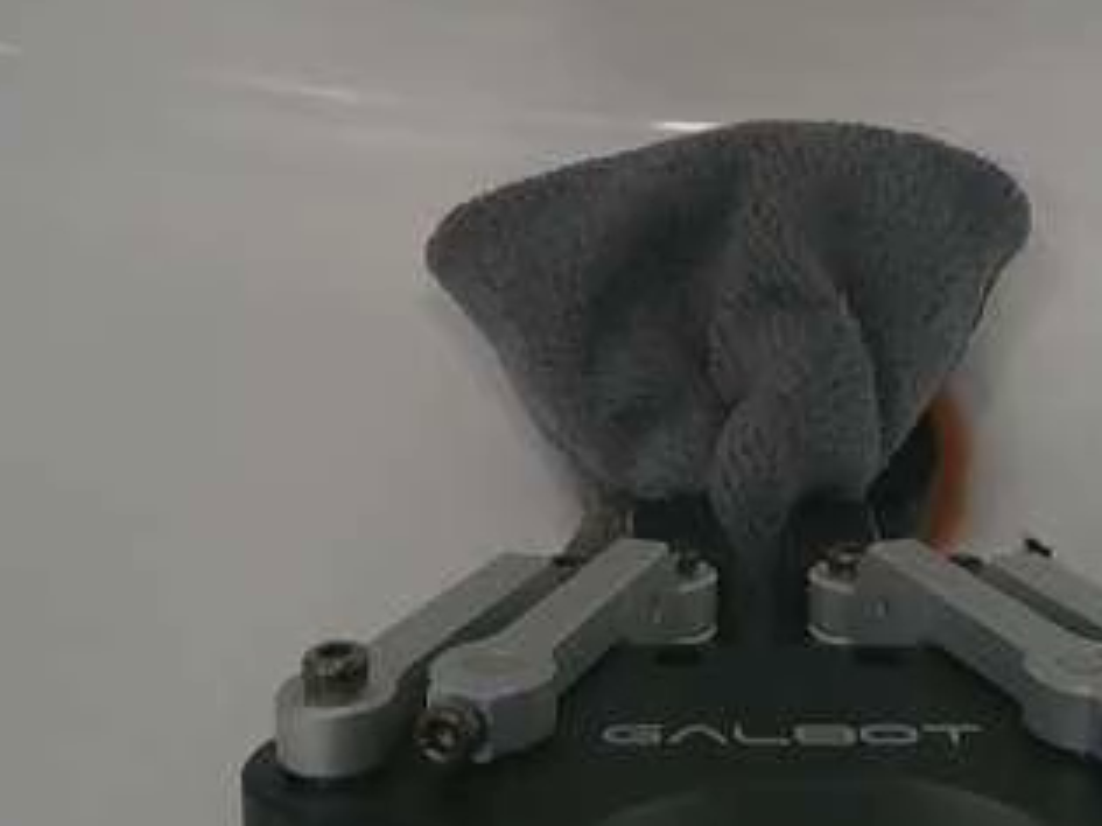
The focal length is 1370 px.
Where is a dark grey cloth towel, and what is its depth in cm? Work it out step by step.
Location: (729, 309)
Edge pixels: (664, 143), (886, 458)
Span in pixels = sqrt((886 - 664)^2 + (458 - 143)^2) = 385 px
Actual span: about 5.5 cm
Depth = focal length * actual span / span in pixels = 1370 * 5.5 / 385 = 19.6 cm
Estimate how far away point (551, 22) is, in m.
0.250
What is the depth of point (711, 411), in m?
0.194
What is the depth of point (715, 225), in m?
0.197
